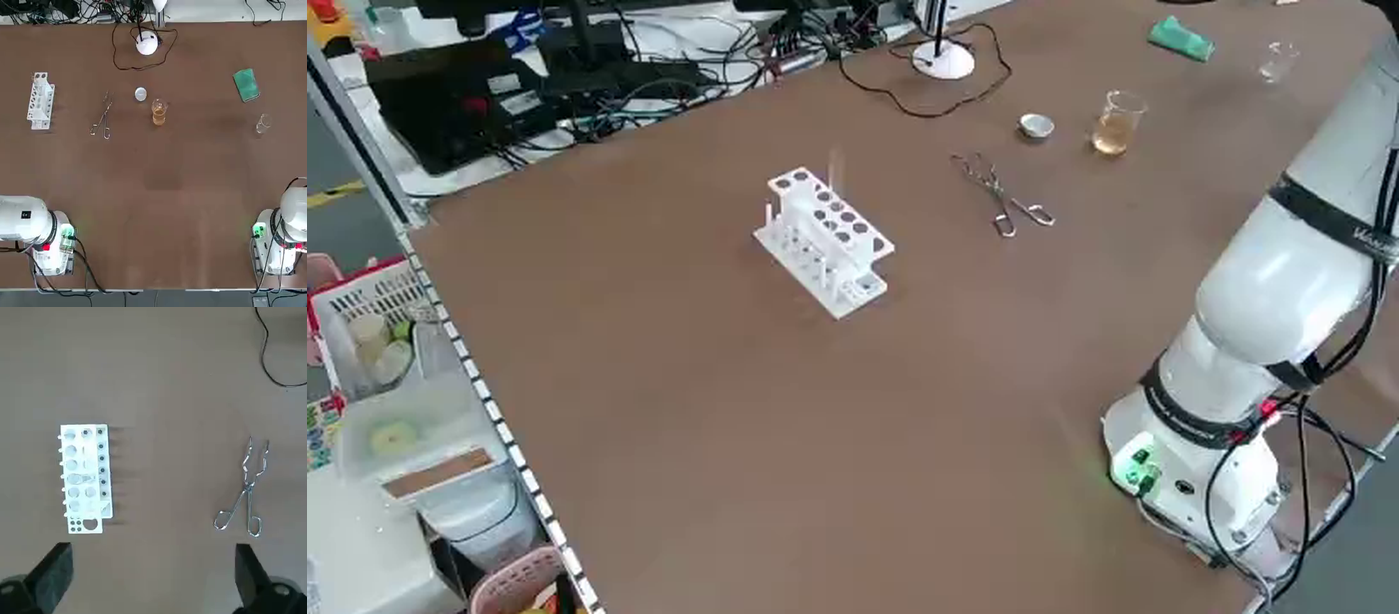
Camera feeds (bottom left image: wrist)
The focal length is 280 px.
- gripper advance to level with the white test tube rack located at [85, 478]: 39.6 cm
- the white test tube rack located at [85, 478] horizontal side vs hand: left
